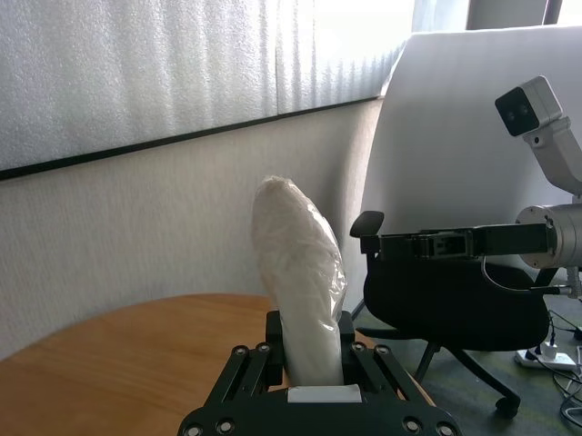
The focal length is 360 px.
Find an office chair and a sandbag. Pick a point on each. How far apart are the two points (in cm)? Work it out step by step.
Office chair: at (456, 305), depth ~ 102.2 cm
Sandbag: at (299, 273), depth ~ 16.1 cm
Difference in the image plane ~ 52.9 cm
Depth difference = 102.2 - 16.1 = 86.1 cm
Straight-line distance = sqrt(difference in the image plane**2 + depth difference**2) = sqrt(52.9**2 + 86.1**2) = 101.1 cm
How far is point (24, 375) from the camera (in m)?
0.45
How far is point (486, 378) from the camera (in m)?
1.21
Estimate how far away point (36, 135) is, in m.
0.44
